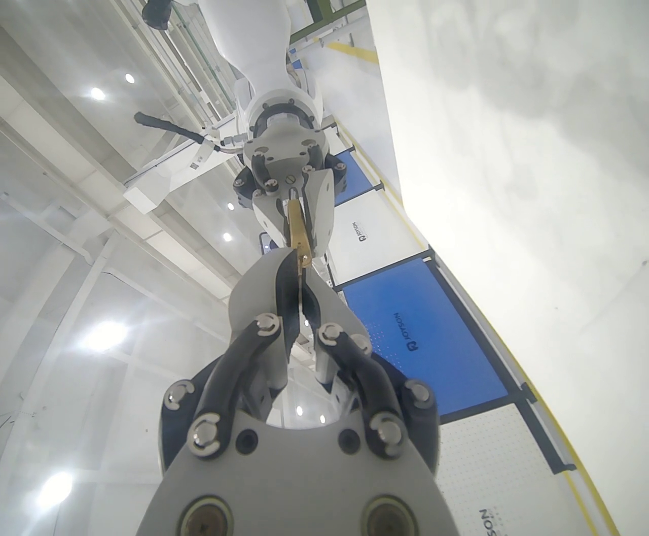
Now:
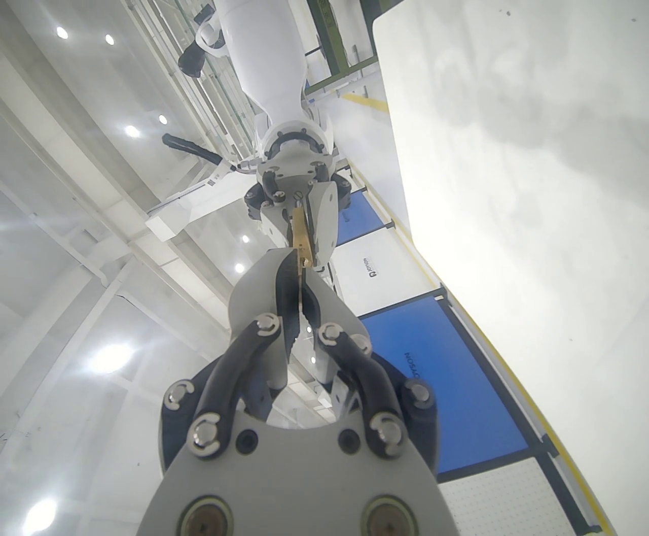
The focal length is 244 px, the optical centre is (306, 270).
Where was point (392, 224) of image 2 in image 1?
[381, 186]
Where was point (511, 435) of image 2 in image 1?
[493, 385]
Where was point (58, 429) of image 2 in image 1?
[63, 407]
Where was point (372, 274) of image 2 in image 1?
[362, 238]
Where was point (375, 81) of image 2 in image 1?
[362, 28]
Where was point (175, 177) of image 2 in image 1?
[150, 143]
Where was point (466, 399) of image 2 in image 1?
[451, 353]
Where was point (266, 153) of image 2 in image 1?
[252, 128]
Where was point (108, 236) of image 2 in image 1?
[85, 211]
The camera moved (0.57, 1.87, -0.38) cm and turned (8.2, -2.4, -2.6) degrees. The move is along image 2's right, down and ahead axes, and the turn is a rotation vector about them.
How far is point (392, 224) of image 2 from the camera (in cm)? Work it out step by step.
In image 1: (381, 186)
Lens distortion: small
Corrected for the turn = (381, 186) rotated by (-8.2, 2.4, 2.6) degrees = (392, 226)
Parallax in y = 226 - 224 = 2 px, too small to triangulate
Depth ≈ 358.7 cm
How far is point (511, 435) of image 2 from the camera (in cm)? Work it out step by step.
In image 1: (493, 385)
Lens distortion: too large to triangulate
Depth ≈ 154.7 cm
